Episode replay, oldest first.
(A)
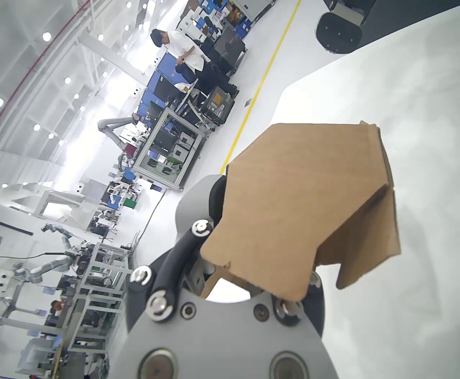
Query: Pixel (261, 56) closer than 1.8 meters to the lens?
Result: no
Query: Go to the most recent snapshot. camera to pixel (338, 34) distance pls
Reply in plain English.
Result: From the lens, pixel (338, 34) is about 0.2 meters away.
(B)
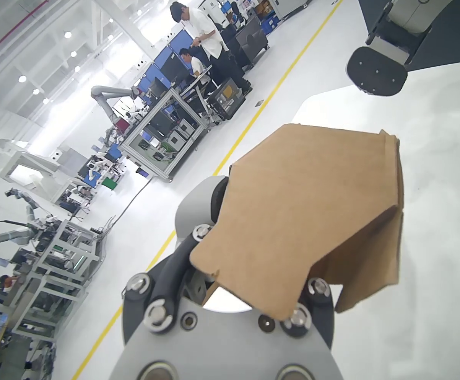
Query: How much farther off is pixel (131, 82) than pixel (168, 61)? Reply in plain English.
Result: From the camera, pixel (131, 82) is more distant than pixel (168, 61) by 3.5 meters.
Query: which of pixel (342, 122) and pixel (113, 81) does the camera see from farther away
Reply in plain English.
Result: Between pixel (342, 122) and pixel (113, 81), the greater distance from the camera belongs to pixel (113, 81).
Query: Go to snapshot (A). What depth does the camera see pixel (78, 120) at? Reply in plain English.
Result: Along the camera's viewing axis, pixel (78, 120) is 6.2 meters out.
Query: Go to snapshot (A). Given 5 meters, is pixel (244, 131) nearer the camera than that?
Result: yes
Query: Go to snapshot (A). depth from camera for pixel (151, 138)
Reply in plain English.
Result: Pixel (151, 138) lies at roughly 2.8 meters from the camera.
